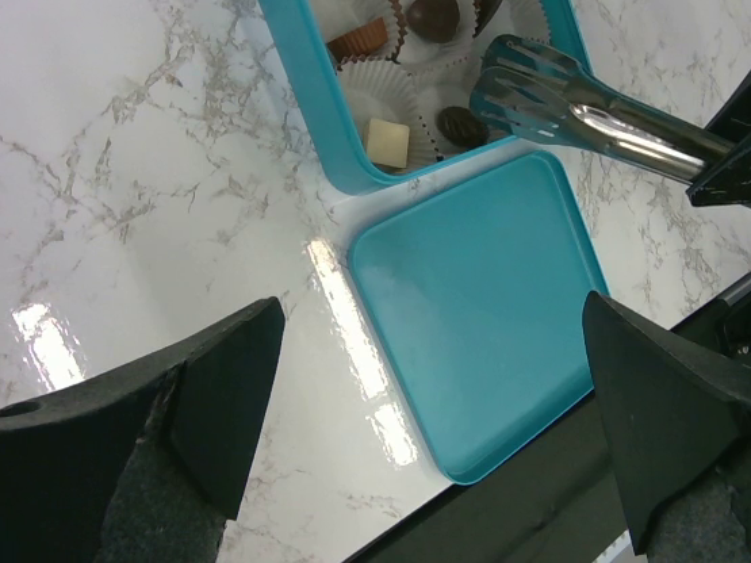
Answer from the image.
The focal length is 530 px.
Question: Hey, is the rounded brown chocolate at <459, 123> off to the right of your fingertips?
Answer: yes

Question: To put the lid at <474, 279> at the rounded brown chocolate at <459, 123>, which way in the frame must it move? Answer with up or down.
Answer: up

Question: In the direction the gripper is pointing, would moving 3 inches leave the fingertips short of the lid at <474, 279>?
Answer: yes

Question: Quick one: is the lid at <474, 279> right or left of the gripper in the frame?
Answer: right

